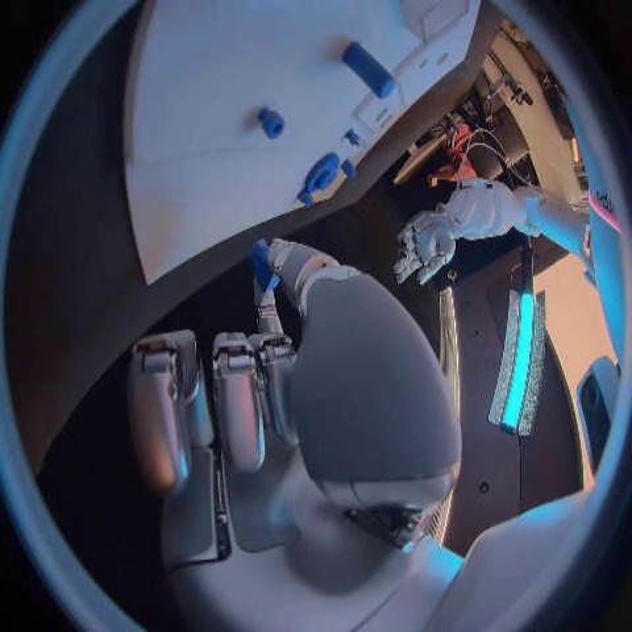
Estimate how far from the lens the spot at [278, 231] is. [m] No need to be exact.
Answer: That's 0.35 metres.
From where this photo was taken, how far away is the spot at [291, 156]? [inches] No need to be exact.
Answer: 6 inches, roughly.
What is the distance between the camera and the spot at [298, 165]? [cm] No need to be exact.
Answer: The spot at [298, 165] sits about 18 centimetres away.
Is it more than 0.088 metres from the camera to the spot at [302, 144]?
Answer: Yes
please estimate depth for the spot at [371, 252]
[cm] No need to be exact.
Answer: 133 centimetres, roughly.
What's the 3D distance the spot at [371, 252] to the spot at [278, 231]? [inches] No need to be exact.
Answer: About 45 inches, straight-line.
